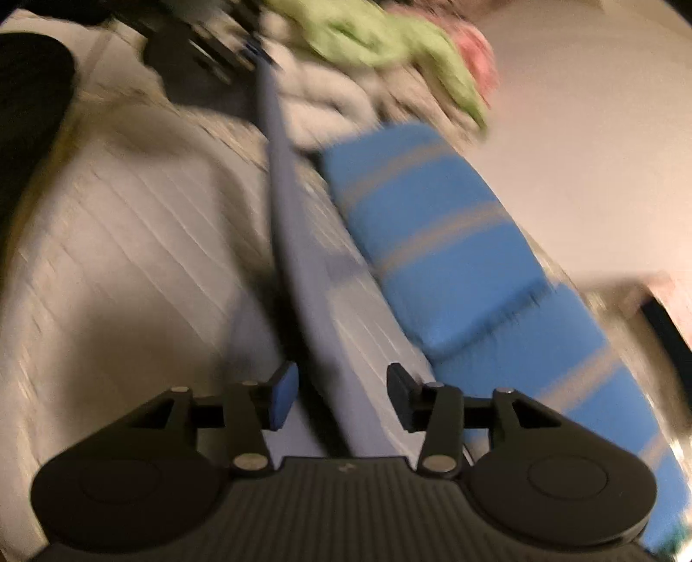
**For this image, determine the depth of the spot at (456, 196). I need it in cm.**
62.3cm

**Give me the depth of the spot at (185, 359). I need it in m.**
0.199m

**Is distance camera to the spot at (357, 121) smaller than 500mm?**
Nope

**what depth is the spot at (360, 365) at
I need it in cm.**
38.5cm

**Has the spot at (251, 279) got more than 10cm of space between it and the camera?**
Yep

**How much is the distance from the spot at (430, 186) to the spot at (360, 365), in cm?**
44.3cm

